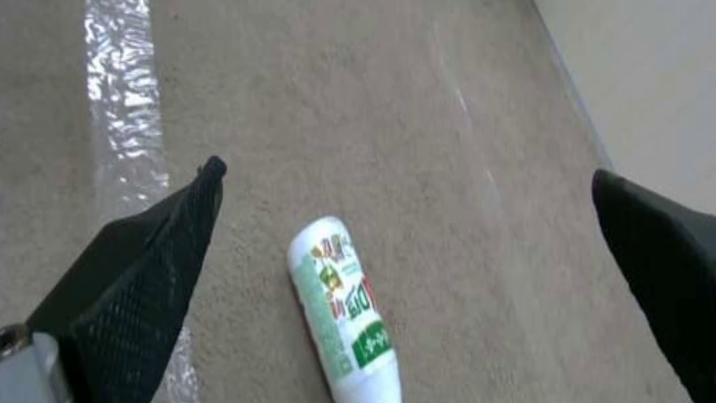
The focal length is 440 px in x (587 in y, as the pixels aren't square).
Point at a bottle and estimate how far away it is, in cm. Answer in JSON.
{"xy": [357, 355], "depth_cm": 30.1}
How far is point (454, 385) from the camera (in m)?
0.38
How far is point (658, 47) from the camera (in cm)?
75.1
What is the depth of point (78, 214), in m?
0.27
